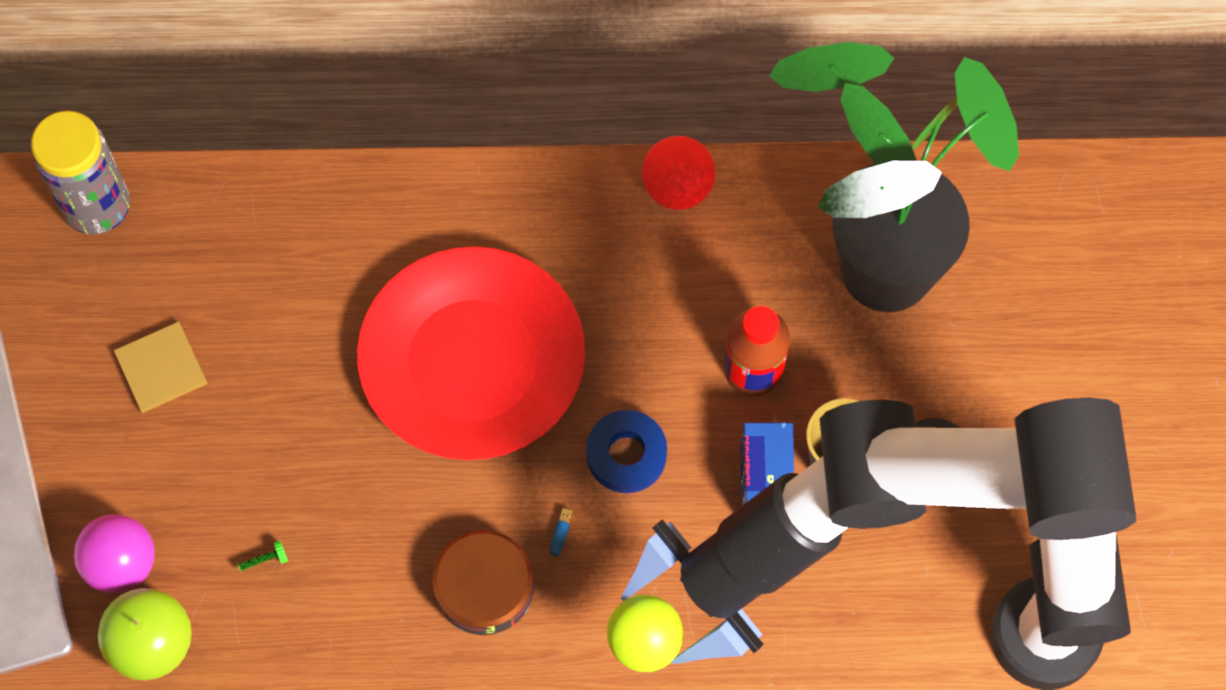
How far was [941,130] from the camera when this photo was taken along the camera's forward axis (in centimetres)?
258.1

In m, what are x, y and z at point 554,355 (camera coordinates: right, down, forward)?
(-0.052, 0.010, 2.058)

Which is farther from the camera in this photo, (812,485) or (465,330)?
(465,330)

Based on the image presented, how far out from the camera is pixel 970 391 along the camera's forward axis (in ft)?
6.755

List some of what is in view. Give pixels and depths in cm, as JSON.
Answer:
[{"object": "can", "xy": [482, 582], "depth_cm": 195.9}, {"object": "plug", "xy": [560, 533], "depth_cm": 199.8}]

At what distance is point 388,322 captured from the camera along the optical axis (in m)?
2.064

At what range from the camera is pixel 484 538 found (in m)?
1.973

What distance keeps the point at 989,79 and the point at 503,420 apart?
1.685ft

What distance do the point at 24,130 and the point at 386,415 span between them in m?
0.744

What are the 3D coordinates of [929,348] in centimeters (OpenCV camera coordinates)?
(28.3, 0.3, 207.3)

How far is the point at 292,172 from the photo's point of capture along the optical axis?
6.998ft

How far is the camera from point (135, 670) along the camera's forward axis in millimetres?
1915

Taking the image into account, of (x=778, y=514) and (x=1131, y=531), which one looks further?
(x=1131, y=531)

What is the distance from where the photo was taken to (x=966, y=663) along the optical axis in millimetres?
1971

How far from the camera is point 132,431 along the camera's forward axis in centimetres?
204.3

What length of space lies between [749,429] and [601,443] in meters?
0.134

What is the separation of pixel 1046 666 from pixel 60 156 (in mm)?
940
